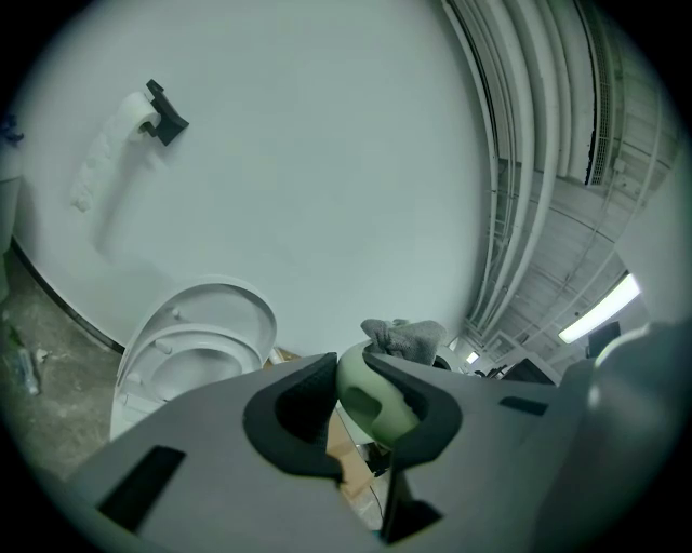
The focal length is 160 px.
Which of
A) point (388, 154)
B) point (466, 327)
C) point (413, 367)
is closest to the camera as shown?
point (413, 367)

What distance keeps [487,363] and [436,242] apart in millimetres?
4243

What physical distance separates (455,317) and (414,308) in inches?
55.42

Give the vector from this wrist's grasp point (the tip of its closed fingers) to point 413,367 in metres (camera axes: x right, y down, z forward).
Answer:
(0.029, -0.002, -0.031)

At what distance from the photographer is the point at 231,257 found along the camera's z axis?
513 millimetres

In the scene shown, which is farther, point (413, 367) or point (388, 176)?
point (388, 176)

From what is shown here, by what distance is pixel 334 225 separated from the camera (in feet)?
2.087

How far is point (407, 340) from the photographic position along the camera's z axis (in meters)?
0.146

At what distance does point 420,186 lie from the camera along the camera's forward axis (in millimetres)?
725

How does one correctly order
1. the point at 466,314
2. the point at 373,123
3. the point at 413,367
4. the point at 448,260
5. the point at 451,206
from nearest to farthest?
the point at 413,367
the point at 373,123
the point at 451,206
the point at 448,260
the point at 466,314

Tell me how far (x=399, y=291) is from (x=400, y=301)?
0.121 m

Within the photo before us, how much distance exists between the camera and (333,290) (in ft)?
2.634

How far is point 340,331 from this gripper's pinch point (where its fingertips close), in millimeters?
938

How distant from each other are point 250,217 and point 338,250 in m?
0.372

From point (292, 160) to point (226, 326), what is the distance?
548 mm

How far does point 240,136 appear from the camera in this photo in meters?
0.346

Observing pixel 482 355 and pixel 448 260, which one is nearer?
pixel 448 260

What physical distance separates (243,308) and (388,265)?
2.397ft

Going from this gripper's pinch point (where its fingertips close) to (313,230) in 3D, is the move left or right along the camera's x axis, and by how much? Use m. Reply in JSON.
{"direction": "left", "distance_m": 0.136}

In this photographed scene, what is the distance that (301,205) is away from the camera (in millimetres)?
542

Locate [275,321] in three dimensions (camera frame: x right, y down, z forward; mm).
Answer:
(-207, 137, 444)

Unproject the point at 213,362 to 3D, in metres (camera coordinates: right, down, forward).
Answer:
(-0.406, 0.269, 0.382)

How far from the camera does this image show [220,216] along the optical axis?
434 millimetres

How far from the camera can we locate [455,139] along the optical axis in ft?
2.177

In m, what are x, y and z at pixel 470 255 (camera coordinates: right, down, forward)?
(1.225, -0.189, 1.380)

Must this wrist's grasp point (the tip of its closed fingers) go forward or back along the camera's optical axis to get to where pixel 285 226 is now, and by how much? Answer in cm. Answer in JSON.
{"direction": "forward", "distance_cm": 44.4}

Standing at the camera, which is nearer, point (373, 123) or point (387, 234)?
point (373, 123)
